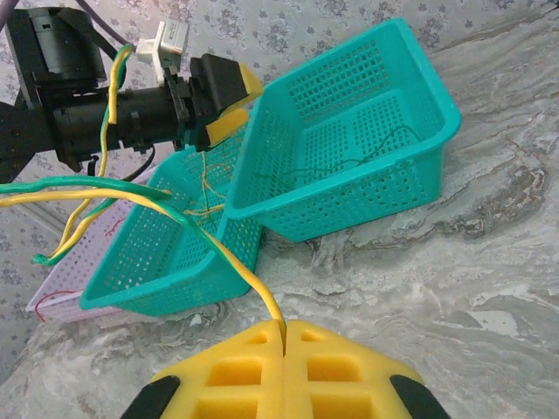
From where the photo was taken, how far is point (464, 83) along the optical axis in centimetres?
49.4

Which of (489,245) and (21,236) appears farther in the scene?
(21,236)

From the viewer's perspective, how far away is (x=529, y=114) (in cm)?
39.0

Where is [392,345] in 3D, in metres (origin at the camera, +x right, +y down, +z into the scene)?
(0.101, 0.122, 0.305)

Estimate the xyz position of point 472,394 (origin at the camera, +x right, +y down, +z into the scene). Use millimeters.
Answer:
(141, 136, 248)

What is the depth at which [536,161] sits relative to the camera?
34.6cm

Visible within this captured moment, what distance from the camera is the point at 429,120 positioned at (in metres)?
0.39

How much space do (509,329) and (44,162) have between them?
96.4cm

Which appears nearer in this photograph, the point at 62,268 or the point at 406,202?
the point at 406,202

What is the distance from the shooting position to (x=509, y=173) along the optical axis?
1.160 feet

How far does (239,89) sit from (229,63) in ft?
0.09

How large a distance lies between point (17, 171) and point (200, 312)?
0.29 m

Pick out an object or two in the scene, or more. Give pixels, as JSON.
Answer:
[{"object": "yellow cable", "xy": [255, 282]}, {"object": "green cable", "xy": [83, 182]}]

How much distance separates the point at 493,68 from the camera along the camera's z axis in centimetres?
47.9

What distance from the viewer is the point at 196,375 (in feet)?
0.21

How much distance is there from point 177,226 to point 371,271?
0.41 meters

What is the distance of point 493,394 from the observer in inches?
9.53

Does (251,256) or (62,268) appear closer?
(251,256)
